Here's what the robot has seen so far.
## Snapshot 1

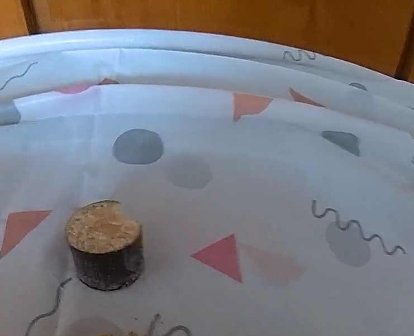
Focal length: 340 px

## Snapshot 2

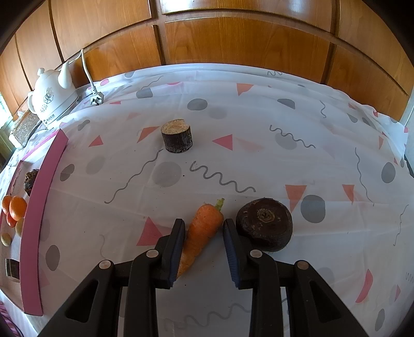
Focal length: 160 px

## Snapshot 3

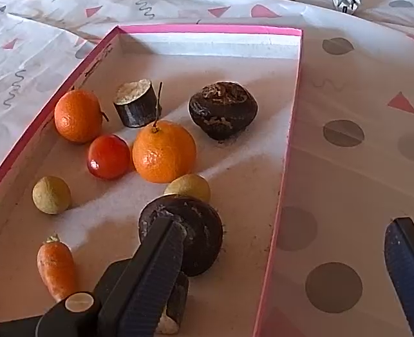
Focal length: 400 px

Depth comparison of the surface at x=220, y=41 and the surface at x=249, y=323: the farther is the surface at x=220, y=41.
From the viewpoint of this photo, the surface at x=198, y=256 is 19.4 centimeters away.
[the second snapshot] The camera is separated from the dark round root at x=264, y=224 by 10.2 centimeters.
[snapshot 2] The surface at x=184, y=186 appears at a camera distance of 14.8 centimeters.
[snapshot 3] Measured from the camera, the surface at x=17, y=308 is 20.8 centimeters away.
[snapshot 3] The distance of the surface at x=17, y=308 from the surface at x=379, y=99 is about 30.1 centimeters.
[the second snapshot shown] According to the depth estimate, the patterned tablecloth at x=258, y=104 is 20.4 centimeters from the camera.
